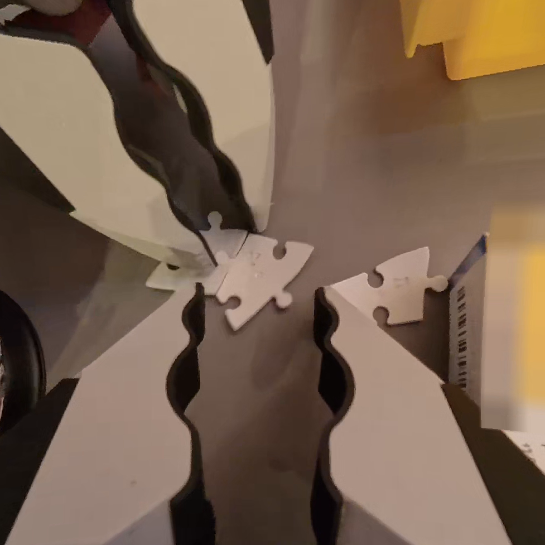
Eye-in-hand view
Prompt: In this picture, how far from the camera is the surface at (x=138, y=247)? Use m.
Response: 0.146

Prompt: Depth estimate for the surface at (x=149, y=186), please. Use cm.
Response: 13.5

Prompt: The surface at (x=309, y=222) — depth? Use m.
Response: 0.174

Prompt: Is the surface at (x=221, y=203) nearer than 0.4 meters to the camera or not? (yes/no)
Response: yes

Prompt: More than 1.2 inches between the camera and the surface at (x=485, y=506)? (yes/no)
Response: yes

